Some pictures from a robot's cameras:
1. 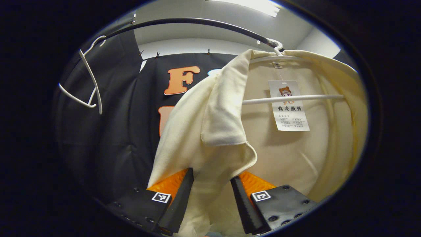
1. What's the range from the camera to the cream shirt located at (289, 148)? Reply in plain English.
The cream shirt located at (289, 148) sits 5.0 inches from the camera.
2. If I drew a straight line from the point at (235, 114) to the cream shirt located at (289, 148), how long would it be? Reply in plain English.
The vector from the point at (235, 114) to the cream shirt located at (289, 148) has a length of 4.6 inches.
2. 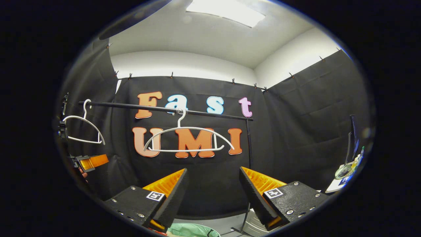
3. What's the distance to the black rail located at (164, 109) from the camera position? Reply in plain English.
The range from the camera to the black rail located at (164, 109) is 16.0 inches.
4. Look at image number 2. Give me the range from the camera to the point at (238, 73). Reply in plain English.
The distance from the camera to the point at (238, 73) is 84.2 inches.
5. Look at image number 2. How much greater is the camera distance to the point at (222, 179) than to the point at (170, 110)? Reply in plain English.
With the point at (170, 110) set to zero depth, the point at (222, 179) sits at 21.0 inches.
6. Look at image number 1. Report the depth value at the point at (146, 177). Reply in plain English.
Measured from the camera, the point at (146, 177) is 21.9 inches away.
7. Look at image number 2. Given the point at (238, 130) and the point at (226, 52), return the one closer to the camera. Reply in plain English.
Comparing how far the point at (238, 130) and the point at (226, 52) are from the camera, the nearer is the point at (238, 130).
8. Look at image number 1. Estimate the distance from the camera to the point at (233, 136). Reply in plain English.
Looking through the camera, the point at (233, 136) is about 4.1 inches away.
